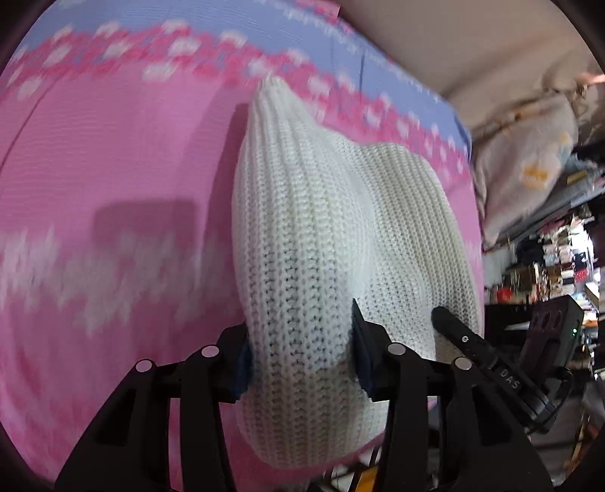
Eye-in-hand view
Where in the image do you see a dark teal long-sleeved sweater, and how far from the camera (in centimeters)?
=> No dark teal long-sleeved sweater in view, so I can't say.
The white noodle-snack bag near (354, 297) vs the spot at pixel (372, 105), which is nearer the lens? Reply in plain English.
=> I can't spot any white noodle-snack bag.
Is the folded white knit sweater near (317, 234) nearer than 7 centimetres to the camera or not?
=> No.
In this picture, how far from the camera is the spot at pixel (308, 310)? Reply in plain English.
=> 9.6 centimetres from the camera.
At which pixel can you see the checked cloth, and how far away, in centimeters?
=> I don't see the checked cloth anywhere in the frame.
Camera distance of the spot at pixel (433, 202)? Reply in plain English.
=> It's roughly 19.9 centimetres from the lens.
